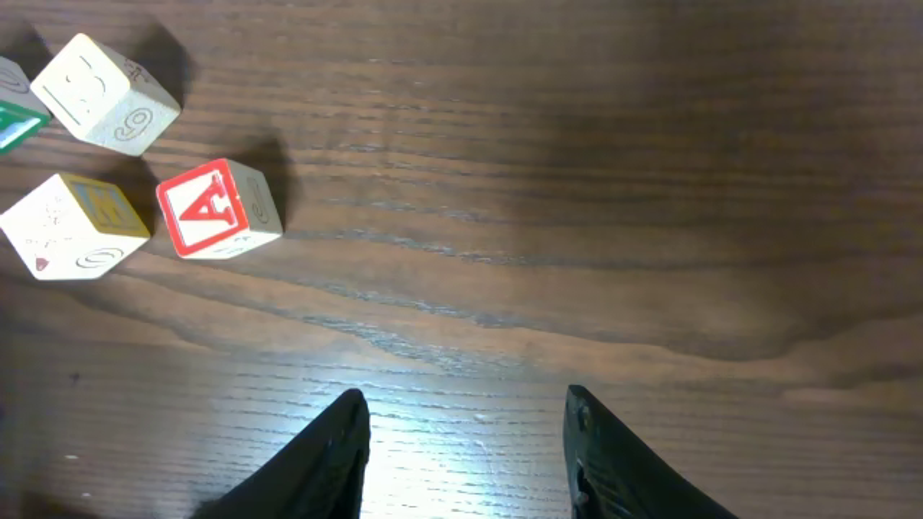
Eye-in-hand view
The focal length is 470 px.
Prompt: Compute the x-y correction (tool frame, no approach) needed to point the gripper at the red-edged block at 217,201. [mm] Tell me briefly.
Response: Shift 89 mm to the left and 19 mm up.

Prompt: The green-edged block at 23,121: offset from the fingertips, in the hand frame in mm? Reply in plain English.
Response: Roughly 189 mm to the left, 41 mm up and 134 mm forward.

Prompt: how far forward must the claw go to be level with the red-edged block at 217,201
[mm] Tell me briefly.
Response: I'd say 92 mm.

